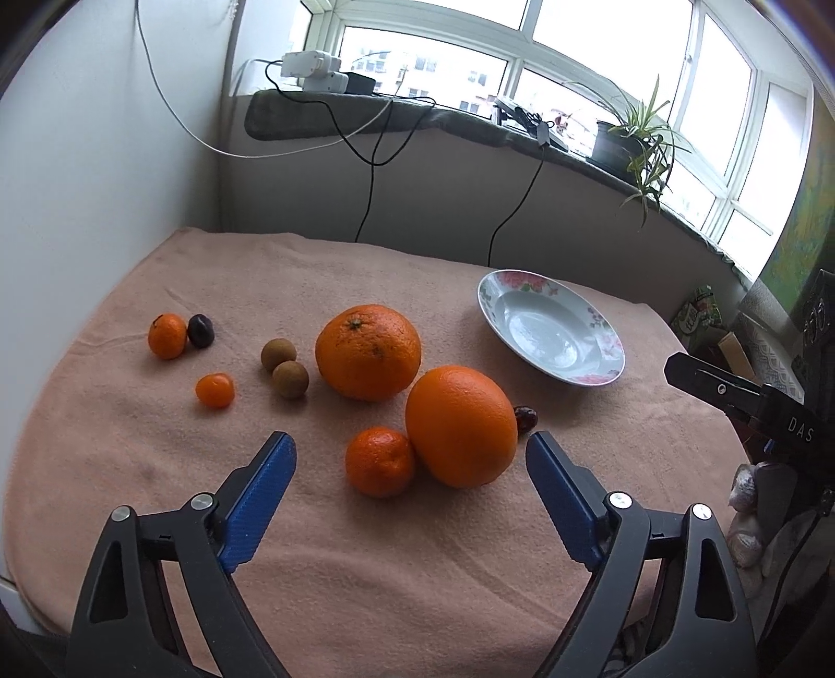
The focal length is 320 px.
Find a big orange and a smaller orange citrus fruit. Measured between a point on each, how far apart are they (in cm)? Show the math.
Big orange: pixel (459, 415), depth ~ 16.2 cm
Smaller orange citrus fruit: pixel (381, 455), depth ~ 16.2 cm
Difference in the image plane ~ 4.6 cm
Depth difference = 16.2 - 16.2 = 0.0 cm
Distance = sqrt(difference in the image plane**2 + depth difference**2) = sqrt(4.6**2 + 0.0**2) = 4.6 cm
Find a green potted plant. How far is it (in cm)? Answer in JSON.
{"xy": [636, 149], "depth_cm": 41.2}
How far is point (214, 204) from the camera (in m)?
0.435
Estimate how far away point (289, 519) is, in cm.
15.0
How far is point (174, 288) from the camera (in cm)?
26.0
